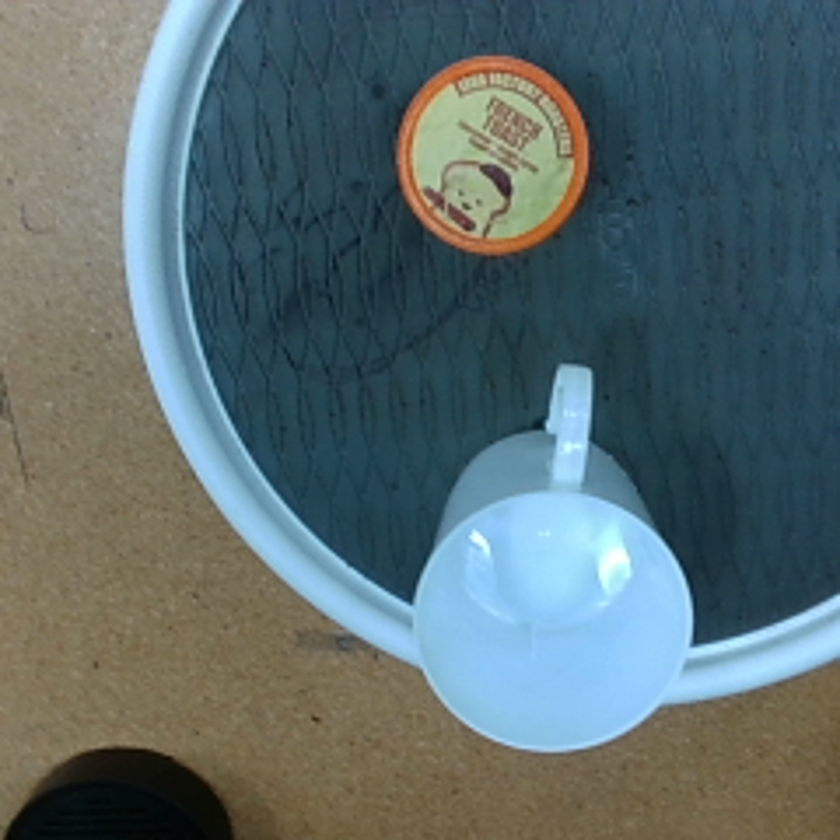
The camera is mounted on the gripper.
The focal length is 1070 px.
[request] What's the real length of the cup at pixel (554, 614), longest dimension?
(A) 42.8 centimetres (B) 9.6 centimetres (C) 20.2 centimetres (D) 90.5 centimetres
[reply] B
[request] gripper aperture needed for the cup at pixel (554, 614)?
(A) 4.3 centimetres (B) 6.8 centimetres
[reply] B
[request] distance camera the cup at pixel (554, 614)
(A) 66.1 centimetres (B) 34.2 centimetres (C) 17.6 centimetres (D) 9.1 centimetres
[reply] B
